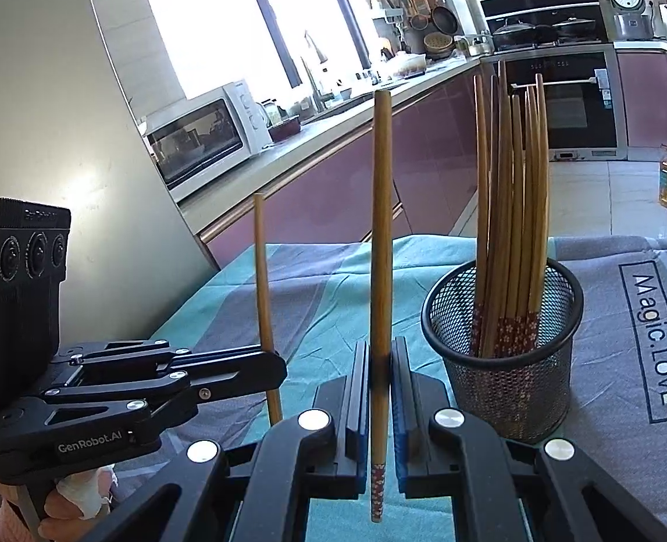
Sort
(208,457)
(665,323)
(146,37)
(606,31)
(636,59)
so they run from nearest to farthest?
(208,457) → (665,323) → (146,37) → (636,59) → (606,31)

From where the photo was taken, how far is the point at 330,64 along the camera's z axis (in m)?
1.558

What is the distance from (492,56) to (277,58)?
51.75 inches

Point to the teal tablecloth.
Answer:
(257,302)

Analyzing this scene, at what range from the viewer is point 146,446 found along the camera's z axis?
106 millimetres

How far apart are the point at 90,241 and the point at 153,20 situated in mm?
1067

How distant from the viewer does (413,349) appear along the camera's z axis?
0.294 meters

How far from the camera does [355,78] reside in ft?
5.827

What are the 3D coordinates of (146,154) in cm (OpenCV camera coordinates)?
(-32.7, -19.5, 53.4)

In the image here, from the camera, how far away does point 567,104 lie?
165.5cm

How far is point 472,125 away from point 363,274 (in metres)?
1.797

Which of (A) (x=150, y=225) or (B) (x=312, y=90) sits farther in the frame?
(B) (x=312, y=90)

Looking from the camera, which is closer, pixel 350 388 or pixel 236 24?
pixel 350 388

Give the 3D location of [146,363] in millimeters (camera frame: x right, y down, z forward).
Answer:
(-95, 46, 158)

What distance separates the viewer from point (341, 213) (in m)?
1.031

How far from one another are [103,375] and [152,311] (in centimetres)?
45.3

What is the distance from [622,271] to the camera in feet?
0.786

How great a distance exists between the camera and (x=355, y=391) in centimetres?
9.0
